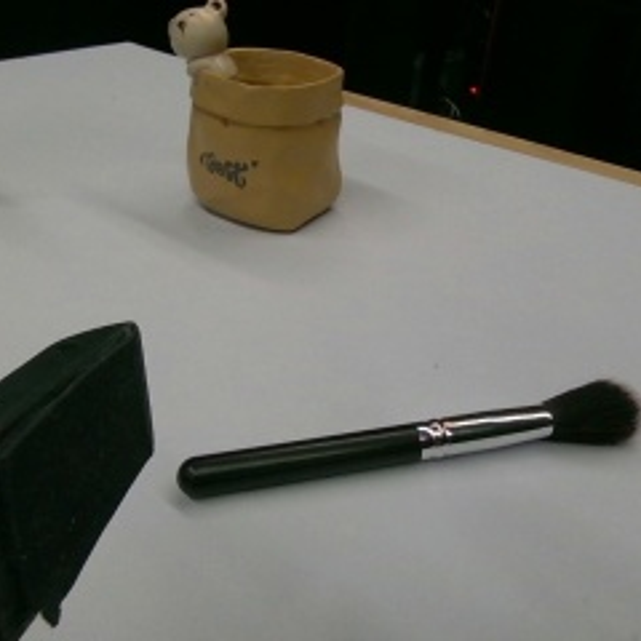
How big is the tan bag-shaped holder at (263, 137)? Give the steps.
Real span ≈ 7.8 cm
Edge pixels: (188, 137), (337, 142)
Span in the image = √((337 − 188)² + (142 − 137)²) = 149 px
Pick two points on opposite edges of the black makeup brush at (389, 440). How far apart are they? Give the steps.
Real span ≈ 14.8 cm
Edge pixels: (181, 467), (639, 408)
Span in the image = √((639 − 181)² + (467 − 408)²) = 462 px
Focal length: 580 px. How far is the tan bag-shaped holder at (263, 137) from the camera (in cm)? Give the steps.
Distance from the camera = focal length × real span / span in the image = 580 × 7.8 / 149 = 30.4 cm
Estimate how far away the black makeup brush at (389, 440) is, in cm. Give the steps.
Distance from the camera = focal length × real span / span in the image = 580 × 14.8 / 462 = 18.6 cm
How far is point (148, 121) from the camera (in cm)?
44.2
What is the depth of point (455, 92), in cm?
198.4
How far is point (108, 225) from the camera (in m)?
0.31
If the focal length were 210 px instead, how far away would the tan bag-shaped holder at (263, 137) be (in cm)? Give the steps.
Distance from the camera = focal length × real span / span in the image = 210 × 7.8 / 149 = 11.0 cm
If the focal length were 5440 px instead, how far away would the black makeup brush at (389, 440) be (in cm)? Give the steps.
Distance from the camera = focal length × real span / span in the image = 5440 × 14.8 / 462 = 174.3 cm
